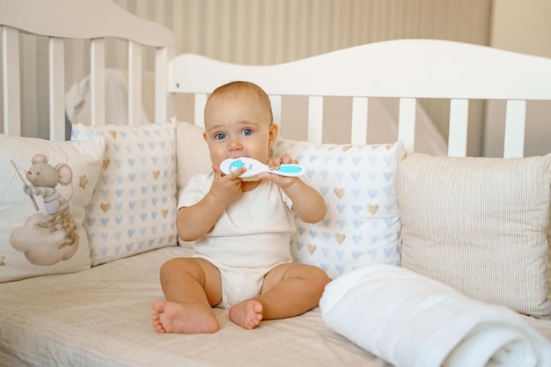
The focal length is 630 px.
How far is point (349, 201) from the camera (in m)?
1.254
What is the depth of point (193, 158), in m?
1.500
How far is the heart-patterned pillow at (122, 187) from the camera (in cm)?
140.8
